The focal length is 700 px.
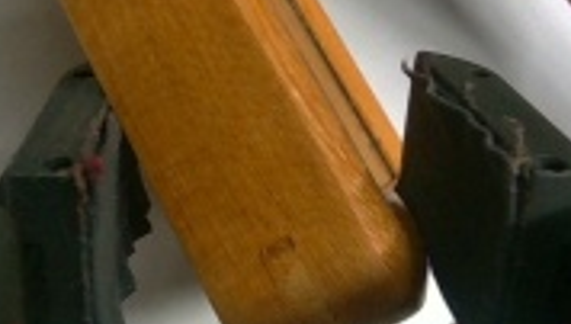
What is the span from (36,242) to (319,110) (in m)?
0.037

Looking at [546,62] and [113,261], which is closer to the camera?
[113,261]

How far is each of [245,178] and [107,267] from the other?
0.063 ft

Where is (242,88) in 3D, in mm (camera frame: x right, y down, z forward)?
(-5, -9, 84)

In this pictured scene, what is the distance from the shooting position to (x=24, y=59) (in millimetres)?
156

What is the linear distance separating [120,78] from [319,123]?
2.5cm

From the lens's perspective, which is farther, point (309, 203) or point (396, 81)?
point (396, 81)

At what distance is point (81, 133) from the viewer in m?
0.079

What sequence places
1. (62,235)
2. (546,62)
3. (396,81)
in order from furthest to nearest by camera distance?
1. (546,62)
2. (396,81)
3. (62,235)

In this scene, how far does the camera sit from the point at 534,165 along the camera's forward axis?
0.253ft

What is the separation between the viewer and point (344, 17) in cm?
22.9

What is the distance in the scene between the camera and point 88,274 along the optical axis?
0.074 metres

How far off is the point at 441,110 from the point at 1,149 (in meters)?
0.097

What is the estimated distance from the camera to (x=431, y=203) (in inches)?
3.80

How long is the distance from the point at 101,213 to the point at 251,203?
1.8cm

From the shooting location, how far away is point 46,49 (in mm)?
160

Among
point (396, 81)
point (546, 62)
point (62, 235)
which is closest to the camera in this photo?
point (62, 235)

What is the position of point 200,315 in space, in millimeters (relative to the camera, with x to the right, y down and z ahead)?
(-19, 34, 157)

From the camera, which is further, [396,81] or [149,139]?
[396,81]

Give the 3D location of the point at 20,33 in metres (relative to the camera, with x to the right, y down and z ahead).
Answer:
(-0.063, -0.030, 0.158)

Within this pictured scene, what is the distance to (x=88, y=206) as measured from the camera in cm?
7.3

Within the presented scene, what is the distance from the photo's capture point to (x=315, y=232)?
0.085m
